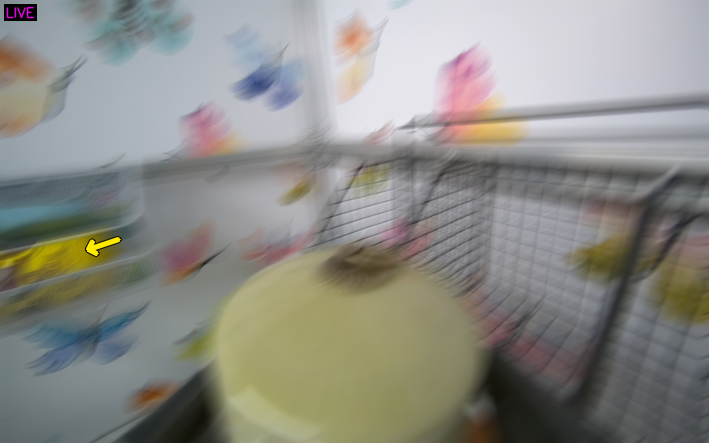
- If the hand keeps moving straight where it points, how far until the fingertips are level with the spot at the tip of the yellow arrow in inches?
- Ignoring sideways offset, the spot at the tip of the yellow arrow is ahead of the fingertips along the approach axis by 6.7 inches.
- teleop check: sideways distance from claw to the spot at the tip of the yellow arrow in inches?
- Measured left/right from the fingertips, the spot at the tip of the yellow arrow sits 12.0 inches to the left.
